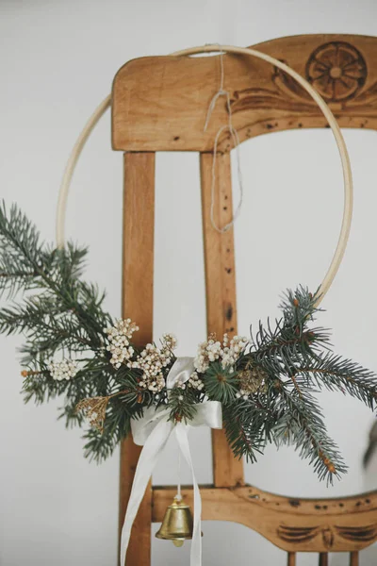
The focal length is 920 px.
- Sanity check: how long is the knotted string @ 215,149 really? Reply in plain English.
- The overall length of the knotted string @ 215,149 works out to 19.7 cm.
- Sanity check: how long is the brass bell @ 176,524 really? Reply in plain English.
- The overall length of the brass bell @ 176,524 works out to 4.6 cm.
- depth of the brass bell @ 176,524
Reply in plain English.
- The brass bell @ 176,524 is at a depth of 90.3 cm.
- What's the actual width across the knotted string @ 215,149? Reply in plain English.
- For the knotted string @ 215,149, the width is 2.7 cm.
- Grasp planning: width of the pine branch @ 307,433? Reply in plain English.
- The pine branch @ 307,433 is approximately 4.9 cm in width.
- Depth of the wooden chair slat @ 141,317 from the viewer? Reply in plain English.
- The estimated depth of the wooden chair slat @ 141,317 from the camera is 98.1 cm.
